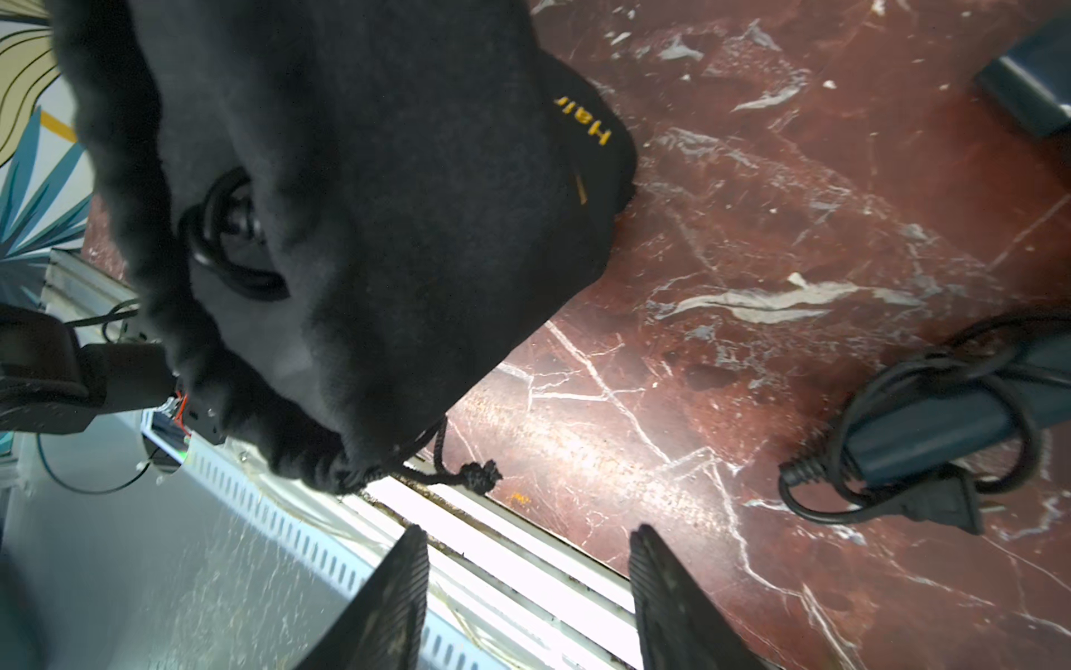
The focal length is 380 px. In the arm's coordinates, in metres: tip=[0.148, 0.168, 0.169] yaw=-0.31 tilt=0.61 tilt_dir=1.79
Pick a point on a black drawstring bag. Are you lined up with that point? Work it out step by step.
Black drawstring bag: pixel (437, 159)
Spot straight below the gripper: (611, 427)
Gap right in the picture ≈ -0.022 m
Gap up in the picture ≈ 0.092 m
Picture right, in the arm's axes = (cos(yaw), sin(yaw)) = (cos(-0.31), sin(-0.31)) = (0.952, -0.305)
Picture up, in the arm's axes = (-sin(yaw), cos(yaw)) = (0.305, 0.952)
Move = gap right × picture right + gap up × picture up = -0.022 × (0.952, -0.305) + 0.092 × (0.305, 0.952) = (0.007, 0.094) m
New position = tip + move = (0.148, 0.168) + (0.007, 0.094) = (0.155, 0.262) m
Distance to move = √(0.007² + 0.094²) = 0.094 m
Lined up (within 0.02 m)? 0.094 ≥ 0.02, so no
